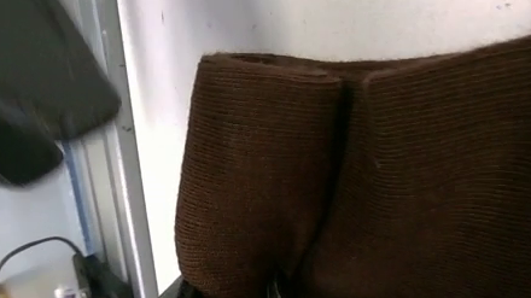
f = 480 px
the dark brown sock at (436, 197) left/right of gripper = right
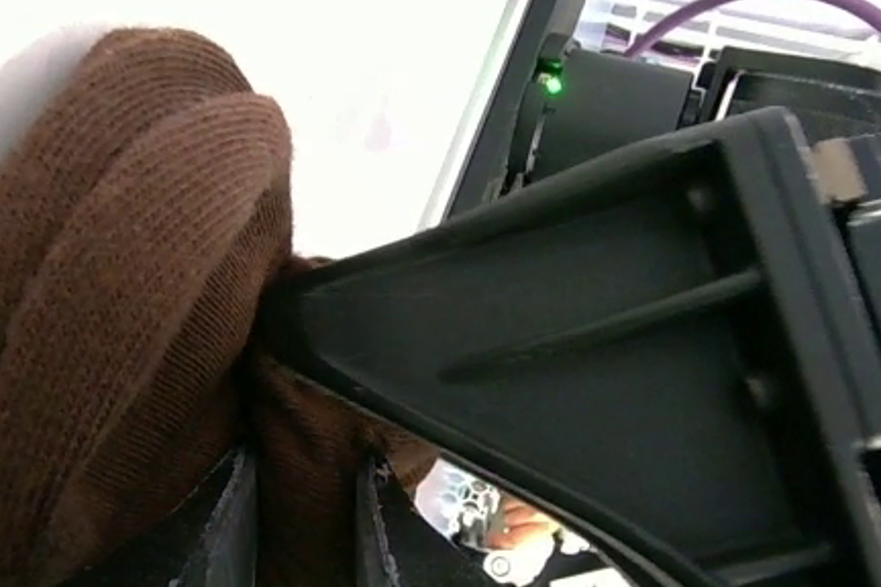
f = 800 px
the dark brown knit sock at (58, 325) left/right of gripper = left
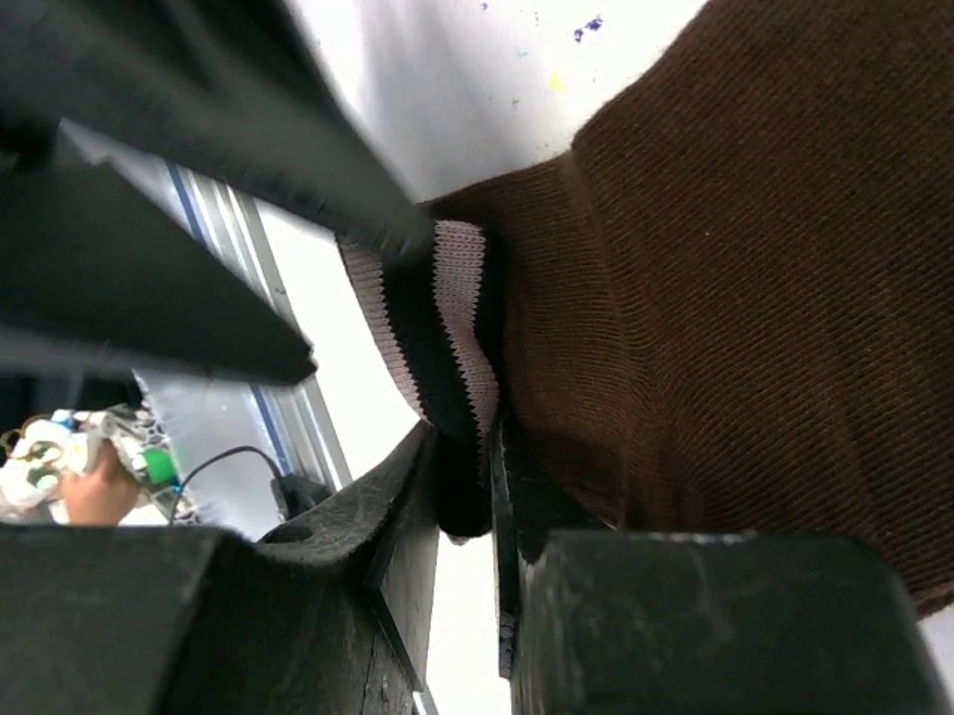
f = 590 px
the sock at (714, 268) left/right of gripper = right
